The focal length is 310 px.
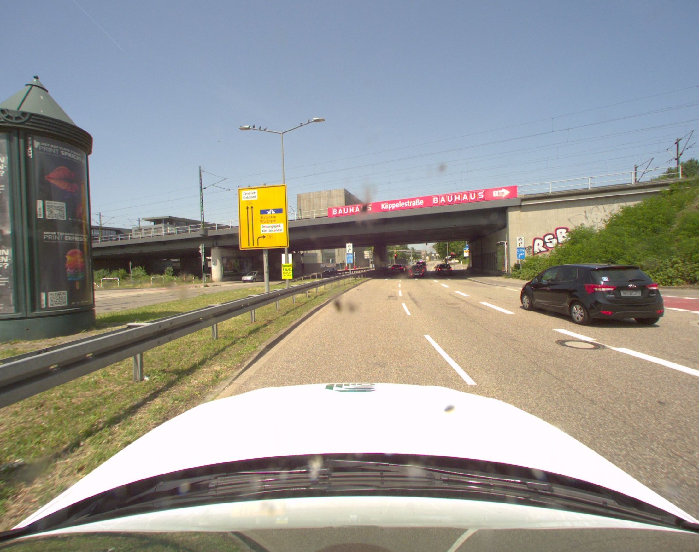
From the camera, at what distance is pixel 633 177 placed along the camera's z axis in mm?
22729

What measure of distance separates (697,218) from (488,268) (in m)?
20.9

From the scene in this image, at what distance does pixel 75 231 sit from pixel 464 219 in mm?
28936

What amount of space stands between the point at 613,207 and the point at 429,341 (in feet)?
85.2

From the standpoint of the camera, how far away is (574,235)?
21.9 meters

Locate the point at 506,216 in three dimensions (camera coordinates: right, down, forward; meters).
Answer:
(14.23, -5.34, 27.74)

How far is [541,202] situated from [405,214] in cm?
1118

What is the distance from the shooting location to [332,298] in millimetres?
14367

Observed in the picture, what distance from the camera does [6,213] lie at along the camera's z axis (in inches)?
229

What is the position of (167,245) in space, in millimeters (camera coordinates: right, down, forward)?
(-27764, -4642, 46261)

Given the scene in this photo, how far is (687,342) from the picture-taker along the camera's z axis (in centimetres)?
617

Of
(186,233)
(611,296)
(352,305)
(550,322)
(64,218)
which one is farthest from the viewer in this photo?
(186,233)

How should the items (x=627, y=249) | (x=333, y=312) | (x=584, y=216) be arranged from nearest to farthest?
1. (x=333, y=312)
2. (x=627, y=249)
3. (x=584, y=216)

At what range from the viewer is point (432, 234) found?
120 feet

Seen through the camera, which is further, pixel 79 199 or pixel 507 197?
pixel 507 197

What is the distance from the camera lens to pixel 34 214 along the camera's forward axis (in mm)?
5865

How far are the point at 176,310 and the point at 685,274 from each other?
889 inches

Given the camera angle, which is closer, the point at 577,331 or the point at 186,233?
the point at 577,331

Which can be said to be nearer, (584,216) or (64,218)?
(64,218)

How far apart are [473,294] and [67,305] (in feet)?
53.1

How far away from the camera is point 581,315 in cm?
795

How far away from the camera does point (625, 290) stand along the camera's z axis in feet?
23.4

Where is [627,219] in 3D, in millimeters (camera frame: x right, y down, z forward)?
(17707, -3549, 19614)
